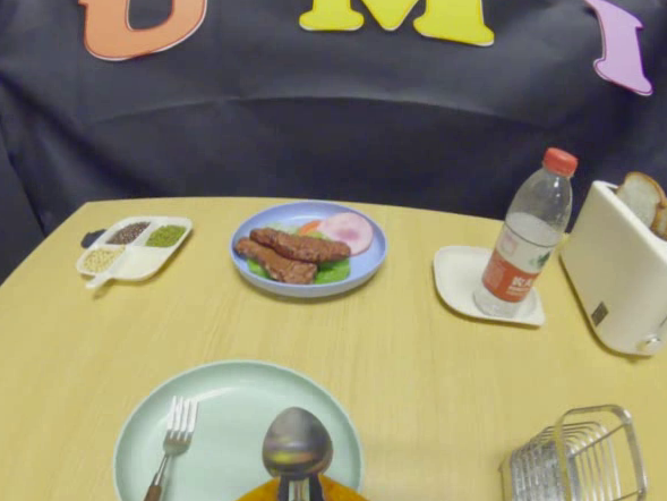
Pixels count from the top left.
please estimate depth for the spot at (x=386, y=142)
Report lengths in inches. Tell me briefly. Roughly 26.1in.
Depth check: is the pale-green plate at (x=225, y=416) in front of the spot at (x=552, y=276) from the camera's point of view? yes
